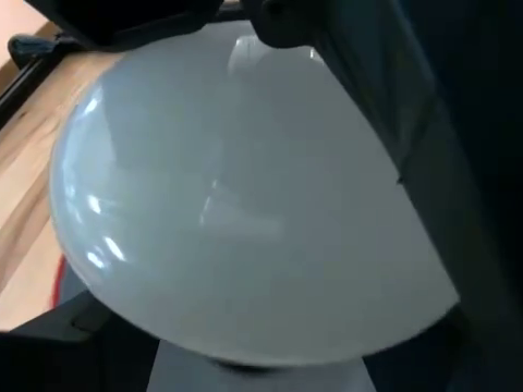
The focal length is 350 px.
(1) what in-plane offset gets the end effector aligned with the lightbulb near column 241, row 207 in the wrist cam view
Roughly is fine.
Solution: left 0.01 metres, up 0.03 metres
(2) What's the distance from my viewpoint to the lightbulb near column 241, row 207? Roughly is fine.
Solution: 0.06 metres
